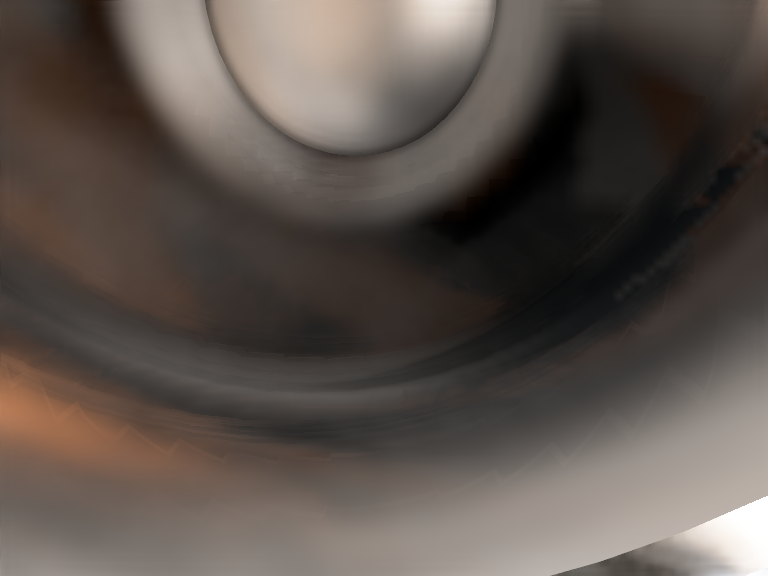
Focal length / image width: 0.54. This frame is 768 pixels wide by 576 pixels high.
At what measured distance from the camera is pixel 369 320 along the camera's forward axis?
10.6cm

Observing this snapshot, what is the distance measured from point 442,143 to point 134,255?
13.1cm

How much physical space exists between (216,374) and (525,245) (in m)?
0.073

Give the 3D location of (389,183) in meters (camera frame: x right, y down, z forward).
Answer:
(0.002, -0.044, 0.178)

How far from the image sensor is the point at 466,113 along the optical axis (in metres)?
0.181

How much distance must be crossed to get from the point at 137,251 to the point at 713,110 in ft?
0.382

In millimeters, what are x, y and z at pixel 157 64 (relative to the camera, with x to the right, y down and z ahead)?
(-75, -74, 141)

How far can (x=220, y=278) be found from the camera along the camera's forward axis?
0.361 feet

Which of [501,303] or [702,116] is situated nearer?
[702,116]

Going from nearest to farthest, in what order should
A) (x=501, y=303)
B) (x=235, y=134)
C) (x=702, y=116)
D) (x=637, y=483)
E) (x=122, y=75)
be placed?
(x=637, y=483)
(x=702, y=116)
(x=501, y=303)
(x=122, y=75)
(x=235, y=134)

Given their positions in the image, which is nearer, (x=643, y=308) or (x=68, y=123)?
(x=643, y=308)

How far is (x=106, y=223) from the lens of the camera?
0.098m

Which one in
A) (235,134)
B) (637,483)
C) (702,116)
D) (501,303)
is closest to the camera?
(637,483)

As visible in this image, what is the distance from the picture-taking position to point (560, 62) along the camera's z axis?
12.1cm

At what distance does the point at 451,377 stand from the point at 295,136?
0.536ft

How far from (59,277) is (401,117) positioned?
0.497ft

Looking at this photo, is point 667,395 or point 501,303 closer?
point 667,395

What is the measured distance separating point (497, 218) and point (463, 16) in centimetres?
10.6

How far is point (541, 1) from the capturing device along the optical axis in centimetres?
13.6

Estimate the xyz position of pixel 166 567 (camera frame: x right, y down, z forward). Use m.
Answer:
(-0.021, 0.027, 0.040)

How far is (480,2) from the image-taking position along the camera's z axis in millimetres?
168

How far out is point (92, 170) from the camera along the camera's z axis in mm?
102

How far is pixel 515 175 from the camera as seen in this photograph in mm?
123
